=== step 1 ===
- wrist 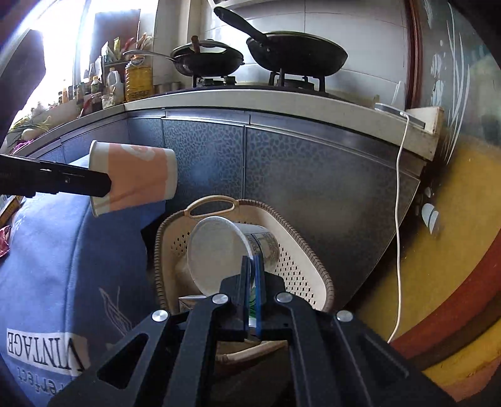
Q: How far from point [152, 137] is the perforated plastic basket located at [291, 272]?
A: 70.1 cm
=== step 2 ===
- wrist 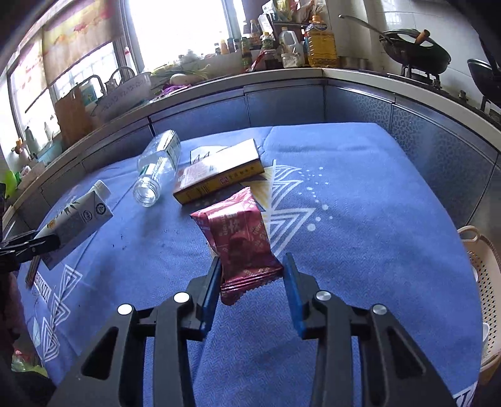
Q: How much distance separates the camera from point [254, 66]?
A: 85.6 cm
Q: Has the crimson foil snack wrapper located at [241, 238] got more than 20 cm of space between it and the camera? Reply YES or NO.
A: NO
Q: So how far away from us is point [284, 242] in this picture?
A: 17.3 cm
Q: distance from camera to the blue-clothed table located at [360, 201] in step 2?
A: 17.7 cm
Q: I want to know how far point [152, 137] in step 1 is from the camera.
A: 64.9 cm
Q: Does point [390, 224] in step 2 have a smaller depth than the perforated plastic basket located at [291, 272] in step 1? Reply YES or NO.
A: YES
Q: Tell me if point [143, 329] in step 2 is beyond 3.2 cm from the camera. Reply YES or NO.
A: YES
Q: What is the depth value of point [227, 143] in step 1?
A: 44.4 cm
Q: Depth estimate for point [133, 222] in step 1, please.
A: 37.9 cm
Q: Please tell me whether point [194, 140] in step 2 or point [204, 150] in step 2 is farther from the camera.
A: Point [194, 140] in step 2
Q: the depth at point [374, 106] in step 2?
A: 48.8 cm
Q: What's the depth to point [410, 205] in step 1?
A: 27.2 cm
